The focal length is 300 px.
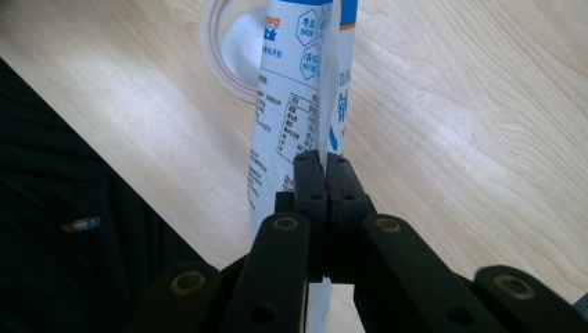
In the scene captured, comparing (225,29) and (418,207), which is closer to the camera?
(225,29)

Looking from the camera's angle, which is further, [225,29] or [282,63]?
[225,29]

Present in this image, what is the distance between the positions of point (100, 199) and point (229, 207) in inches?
5.36

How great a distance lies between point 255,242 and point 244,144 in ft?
0.680

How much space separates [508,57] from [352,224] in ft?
0.890

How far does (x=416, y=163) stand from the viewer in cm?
27.1

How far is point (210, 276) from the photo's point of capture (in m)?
0.058

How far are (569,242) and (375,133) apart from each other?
211mm

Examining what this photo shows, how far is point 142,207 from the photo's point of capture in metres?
0.312

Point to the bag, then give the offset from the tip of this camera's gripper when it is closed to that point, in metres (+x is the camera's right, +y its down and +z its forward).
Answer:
(298, 104), offset (-0.006, -0.034, 0.021)

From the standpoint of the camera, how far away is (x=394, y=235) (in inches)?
2.73

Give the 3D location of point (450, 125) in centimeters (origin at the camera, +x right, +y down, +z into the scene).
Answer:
(13.9, -3.6, 26.7)

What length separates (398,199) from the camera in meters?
0.274

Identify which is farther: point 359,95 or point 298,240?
point 359,95

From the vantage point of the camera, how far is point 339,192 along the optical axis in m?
0.084

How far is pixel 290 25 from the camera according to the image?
0.124 metres

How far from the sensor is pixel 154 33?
0.257 metres

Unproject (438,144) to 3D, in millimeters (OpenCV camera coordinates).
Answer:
(130, -19, 269)
